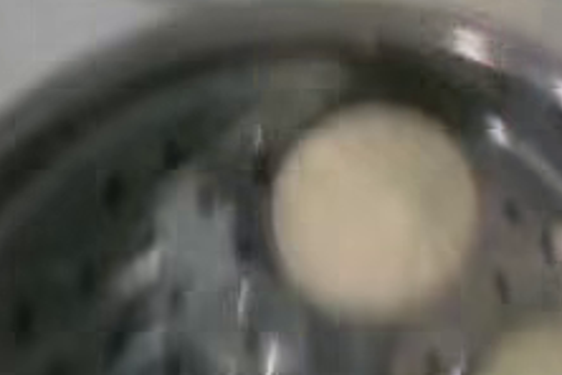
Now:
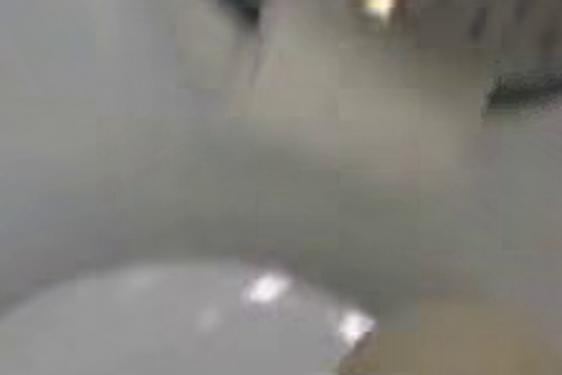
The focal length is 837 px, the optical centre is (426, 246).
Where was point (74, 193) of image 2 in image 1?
out of view
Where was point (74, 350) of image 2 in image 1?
out of view
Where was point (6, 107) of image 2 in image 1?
out of view
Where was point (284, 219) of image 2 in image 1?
out of view
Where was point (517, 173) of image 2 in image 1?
out of view
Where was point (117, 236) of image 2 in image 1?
out of view
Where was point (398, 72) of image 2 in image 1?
out of view
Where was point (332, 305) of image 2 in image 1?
out of view
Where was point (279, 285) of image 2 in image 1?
out of view
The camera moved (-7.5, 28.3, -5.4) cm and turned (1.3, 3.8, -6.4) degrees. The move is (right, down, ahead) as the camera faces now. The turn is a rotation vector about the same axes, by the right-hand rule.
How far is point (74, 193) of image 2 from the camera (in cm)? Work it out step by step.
Match in image 1: out of view, so can't triangulate
Estimated depth ≈ 44.0 cm
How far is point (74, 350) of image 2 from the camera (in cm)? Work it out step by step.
Match in image 1: out of view, so can't triangulate
Estimated depth ≈ 42.2 cm
